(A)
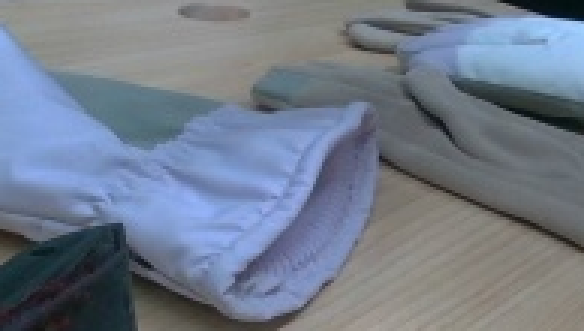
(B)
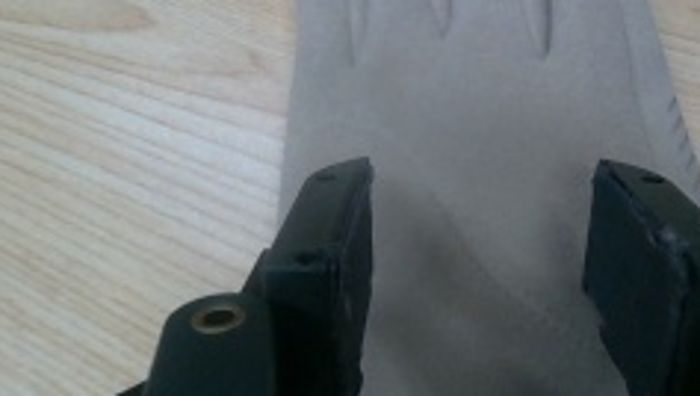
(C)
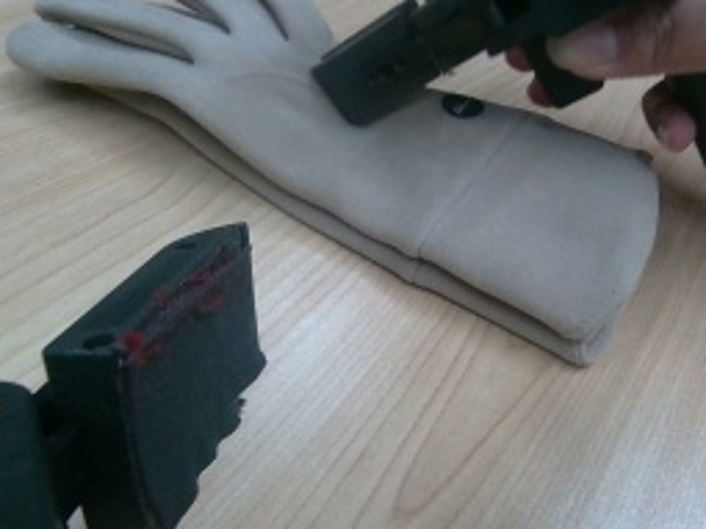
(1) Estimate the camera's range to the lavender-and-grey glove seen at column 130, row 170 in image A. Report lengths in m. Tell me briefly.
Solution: Somewhere near 0.211 m.
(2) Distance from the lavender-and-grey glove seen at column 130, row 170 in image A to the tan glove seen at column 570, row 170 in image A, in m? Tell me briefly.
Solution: 0.177 m
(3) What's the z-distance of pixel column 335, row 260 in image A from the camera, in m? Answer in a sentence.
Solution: The camera is 0.218 m from pixel column 335, row 260 in image A.
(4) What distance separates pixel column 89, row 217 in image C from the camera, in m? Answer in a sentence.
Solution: That's 0.202 m.
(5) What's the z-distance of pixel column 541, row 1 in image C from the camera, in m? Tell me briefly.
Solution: Depth: 0.143 m.
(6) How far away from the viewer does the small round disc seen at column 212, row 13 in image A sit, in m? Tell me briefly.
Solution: 0.492 m, roughly.
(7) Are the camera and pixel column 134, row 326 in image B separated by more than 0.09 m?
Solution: yes
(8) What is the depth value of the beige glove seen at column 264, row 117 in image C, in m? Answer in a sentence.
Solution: Its depth is about 0.210 m.
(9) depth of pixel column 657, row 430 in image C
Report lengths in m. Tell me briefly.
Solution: Close to 0.154 m.
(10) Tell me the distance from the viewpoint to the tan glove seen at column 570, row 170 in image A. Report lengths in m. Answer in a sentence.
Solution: The camera is 0.268 m from the tan glove seen at column 570, row 170 in image A.
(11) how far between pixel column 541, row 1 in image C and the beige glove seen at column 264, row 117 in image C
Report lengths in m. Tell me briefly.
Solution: Around 0.103 m.
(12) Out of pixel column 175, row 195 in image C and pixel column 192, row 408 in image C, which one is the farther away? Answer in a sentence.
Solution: Pixel column 175, row 195 in image C is the more distant one.
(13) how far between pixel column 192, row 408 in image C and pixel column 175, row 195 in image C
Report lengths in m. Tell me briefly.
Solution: Roughly 0.141 m.
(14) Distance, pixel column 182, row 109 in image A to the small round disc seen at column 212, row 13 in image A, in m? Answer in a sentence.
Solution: They're about 0.240 m apart.
